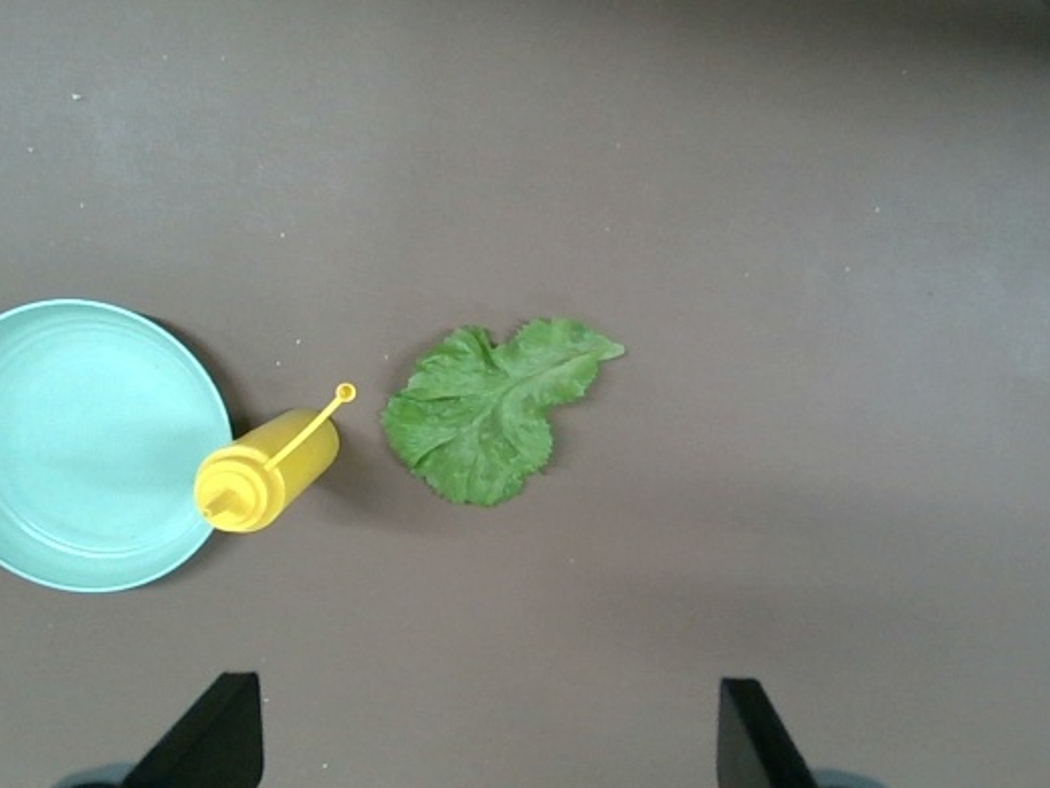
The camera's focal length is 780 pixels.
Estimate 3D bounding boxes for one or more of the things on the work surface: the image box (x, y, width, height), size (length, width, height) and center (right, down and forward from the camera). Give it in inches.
yellow squeeze bottle: [194, 384, 161, 149]; [2.9, 1.8, 6.0]; [-5.3, 1.3, 18.7] in
green leaf: [382, 319, 242, 188]; [6.0, 4.3, 0.6]; [-0.9, 0.1, 21.4] in

